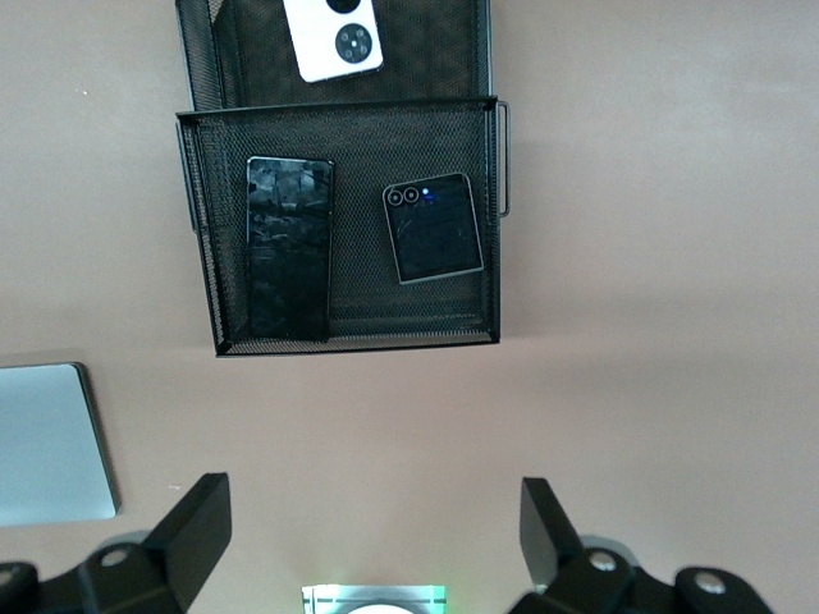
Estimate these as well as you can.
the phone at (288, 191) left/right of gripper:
left
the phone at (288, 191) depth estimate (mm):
403
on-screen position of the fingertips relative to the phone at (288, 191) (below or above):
below
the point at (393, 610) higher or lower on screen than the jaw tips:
lower
